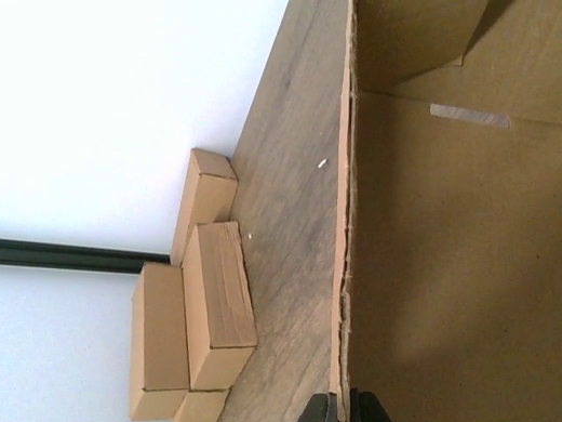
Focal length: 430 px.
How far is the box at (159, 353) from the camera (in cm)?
55.6
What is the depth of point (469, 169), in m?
0.14
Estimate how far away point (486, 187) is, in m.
0.14
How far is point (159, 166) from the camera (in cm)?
62.2
